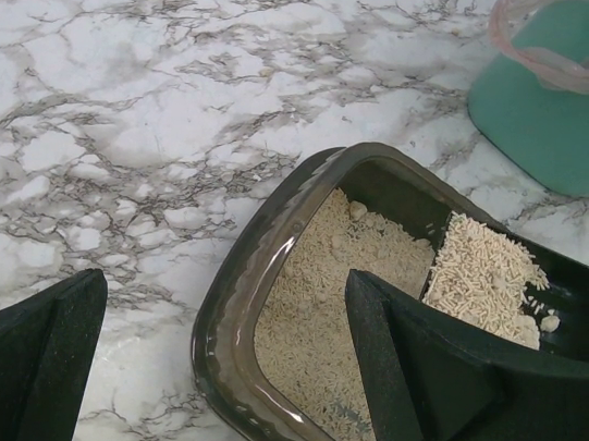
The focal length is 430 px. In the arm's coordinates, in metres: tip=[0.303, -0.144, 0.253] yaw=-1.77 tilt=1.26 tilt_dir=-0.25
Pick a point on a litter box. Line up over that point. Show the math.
Litter box: pixel (372, 172)
Going straight down, the gripper lands at: (201, 338)
Offset right in the image ≈ 0.144 m
Offset up in the image ≈ 0.144 m
Image right, in the arm's axes = (cos(yaw), sin(yaw)) = (cos(-1.77), sin(-1.77)) = (-0.198, -0.980)
Image up, in the arm's axes = (-sin(yaw), cos(yaw)) = (0.980, -0.198)
Move = offset right × image right + offset up × image up = 0.144 × (-0.198, -0.980) + 0.144 × (0.980, -0.198) = (0.113, -0.170) m
Goal = tip + move = (0.303, -0.144) + (0.113, -0.170) = (0.416, -0.314) m
Distance to move = √(0.113² + (-0.170)²) = 0.204 m
Lined up already (within 0.02 m)? 0.204 ≥ 0.02, so no
